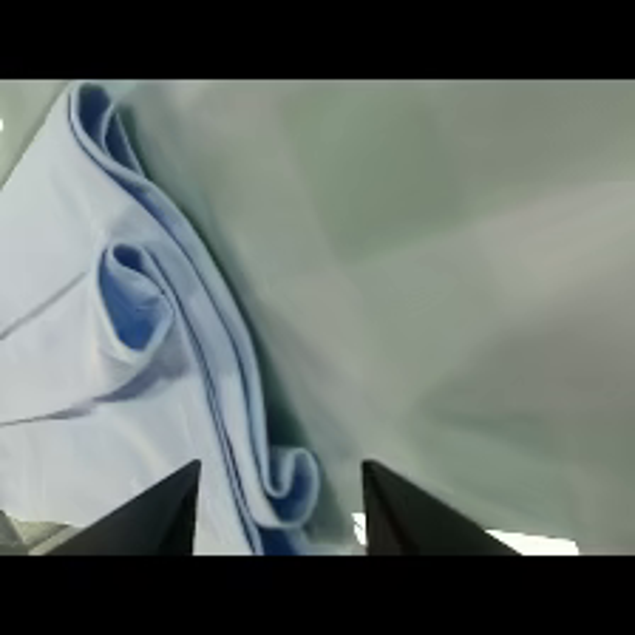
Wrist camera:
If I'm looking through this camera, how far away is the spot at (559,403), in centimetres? 14.4 cm
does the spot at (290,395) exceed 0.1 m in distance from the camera Yes
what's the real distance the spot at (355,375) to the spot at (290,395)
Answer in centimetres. 3.3 cm
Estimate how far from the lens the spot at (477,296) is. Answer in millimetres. 147 mm
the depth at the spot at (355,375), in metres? 0.188 m
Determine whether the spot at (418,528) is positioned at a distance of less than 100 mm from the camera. No
